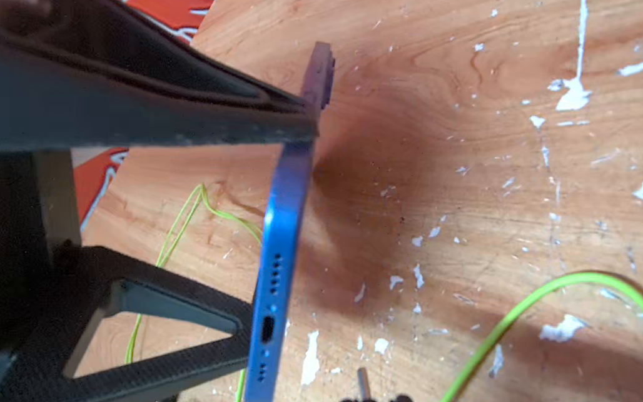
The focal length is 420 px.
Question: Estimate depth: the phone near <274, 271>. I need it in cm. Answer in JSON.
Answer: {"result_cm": 10.2}

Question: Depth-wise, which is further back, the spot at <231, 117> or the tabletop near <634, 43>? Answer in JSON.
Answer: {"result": "tabletop near <634, 43>"}

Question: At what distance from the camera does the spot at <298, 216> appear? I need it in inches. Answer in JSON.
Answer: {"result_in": 3.9}

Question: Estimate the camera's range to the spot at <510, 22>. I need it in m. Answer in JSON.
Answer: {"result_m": 0.175}

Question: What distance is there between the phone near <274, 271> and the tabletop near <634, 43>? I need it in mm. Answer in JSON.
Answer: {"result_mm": 136}

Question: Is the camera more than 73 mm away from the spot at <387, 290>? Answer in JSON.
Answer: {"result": true}

